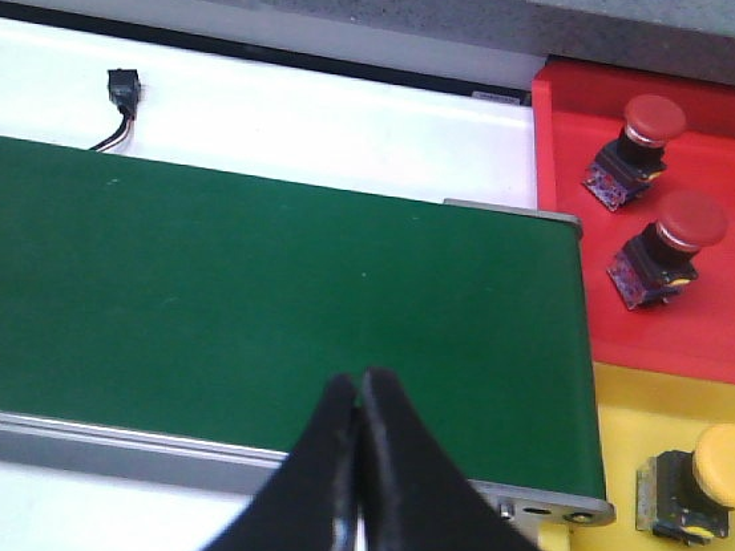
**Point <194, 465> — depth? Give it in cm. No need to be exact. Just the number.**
30

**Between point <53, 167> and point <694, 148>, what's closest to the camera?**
point <53, 167>

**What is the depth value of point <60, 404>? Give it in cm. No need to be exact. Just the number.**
28

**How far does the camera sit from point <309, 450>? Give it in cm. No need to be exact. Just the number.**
9

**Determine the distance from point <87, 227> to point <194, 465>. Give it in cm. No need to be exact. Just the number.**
13

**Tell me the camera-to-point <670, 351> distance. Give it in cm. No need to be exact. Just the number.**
40

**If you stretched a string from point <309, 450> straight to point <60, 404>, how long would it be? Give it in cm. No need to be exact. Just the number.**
23

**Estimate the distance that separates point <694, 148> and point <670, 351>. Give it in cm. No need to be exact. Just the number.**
19

